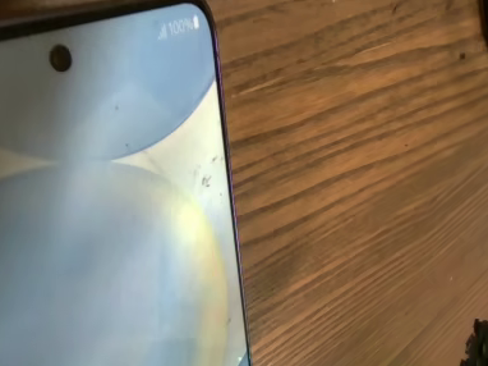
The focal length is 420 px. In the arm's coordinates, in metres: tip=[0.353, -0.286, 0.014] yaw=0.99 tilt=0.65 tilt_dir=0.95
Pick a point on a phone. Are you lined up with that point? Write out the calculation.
Phone: at (56, 309)
Where the gripper would land if it went straight down: (213, 288)
Gap right in the picture ≈ -0.037 m
Gap up in the picture ≈ 0.015 m, ignoring height (the point only appears below the landing spot because of the viewpoint)
Picture right, in the arm's axes = (cos(yaw), sin(yaw)) = (cos(0.99), sin(0.99)) = (0.549, 0.836)
Picture up, in the arm's axes = (-sin(yaw), cos(yaw)) = (-0.836, 0.549)
Move = gap right × picture right + gap up × picture up = -0.037 × (0.549, 0.836) + 0.015 × (-0.836, 0.549) = (-0.033, -0.023) m
New position = tip + move = (0.353, -0.286) + (-0.033, -0.023) = (0.320, -0.309) m
Length of the move = √((-0.033)² + (-0.023)²) = 0.040 m
Lined up (within 0.02 m)? 0.040 ≥ 0.02, so no
